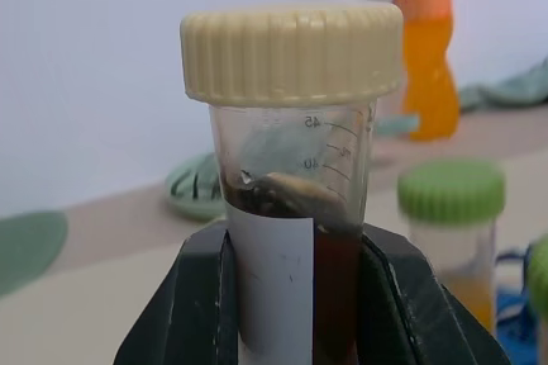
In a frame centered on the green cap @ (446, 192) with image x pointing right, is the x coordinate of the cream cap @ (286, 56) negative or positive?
negative

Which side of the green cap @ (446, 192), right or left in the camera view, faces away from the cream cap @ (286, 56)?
right

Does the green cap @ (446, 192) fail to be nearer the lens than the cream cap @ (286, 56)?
yes

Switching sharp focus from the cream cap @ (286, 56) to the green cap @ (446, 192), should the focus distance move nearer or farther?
farther

